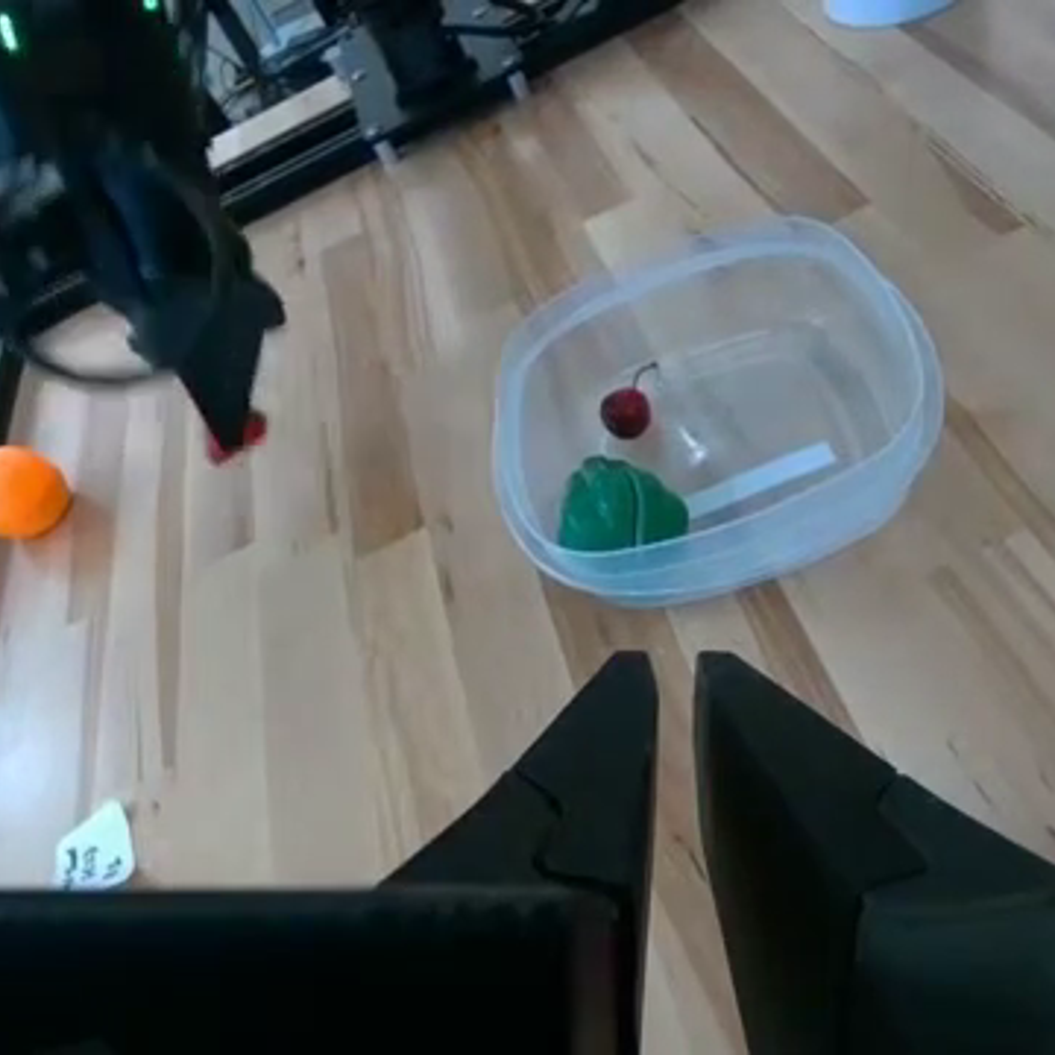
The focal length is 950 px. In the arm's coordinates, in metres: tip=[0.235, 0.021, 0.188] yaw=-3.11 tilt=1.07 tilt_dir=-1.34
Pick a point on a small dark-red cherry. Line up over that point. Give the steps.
Small dark-red cherry: at (625, 414)
Spot straight below the gripper: (898, 1051)
Offset right in the image ≈ -0.065 m
Offset up in the image ≈ 0.248 m
Image right, in the arm's axes = (cos(yaw), sin(yaw)) = (cos(-3.11), sin(-3.11)) = (-1.000, -0.032)
Image up, in the arm's axes = (-sin(yaw), cos(yaw)) = (0.032, -1.000)
Move = offset right × image right + offset up × image up = -0.065 × (-1.000, -0.032) + 0.248 × (0.032, -1.000) = (0.073, -0.246) m
New position = tip + move = (0.235, 0.021) + (0.073, -0.246) = (0.308, -0.225) m
Length of the move = √(0.073² + (-0.246)²) = 0.257 m
Lined up before the move (within 0.02 m)? 0.257 ≥ 0.02, so no
